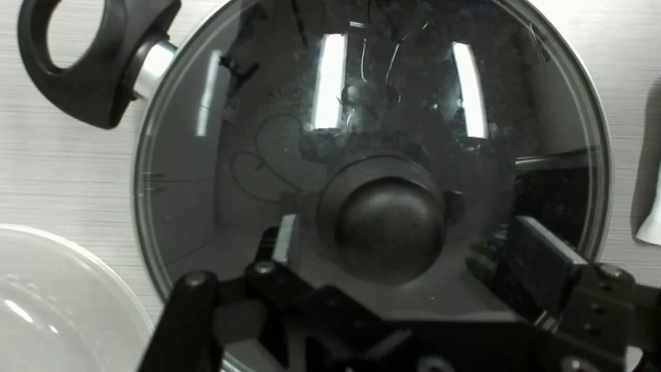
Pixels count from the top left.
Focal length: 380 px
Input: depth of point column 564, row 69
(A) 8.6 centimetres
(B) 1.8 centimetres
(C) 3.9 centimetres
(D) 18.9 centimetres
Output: (D) 18.9 centimetres
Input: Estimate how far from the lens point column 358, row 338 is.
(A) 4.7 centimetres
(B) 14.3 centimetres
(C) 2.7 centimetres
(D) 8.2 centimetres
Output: (D) 8.2 centimetres
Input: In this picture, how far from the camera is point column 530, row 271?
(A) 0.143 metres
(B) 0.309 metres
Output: (A) 0.143 metres
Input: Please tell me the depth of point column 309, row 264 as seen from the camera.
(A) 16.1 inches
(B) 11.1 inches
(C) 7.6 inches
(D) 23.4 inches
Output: (C) 7.6 inches
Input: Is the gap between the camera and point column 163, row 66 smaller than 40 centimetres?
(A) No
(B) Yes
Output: (B) Yes
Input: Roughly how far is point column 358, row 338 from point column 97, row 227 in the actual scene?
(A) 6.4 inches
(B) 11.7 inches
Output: (B) 11.7 inches
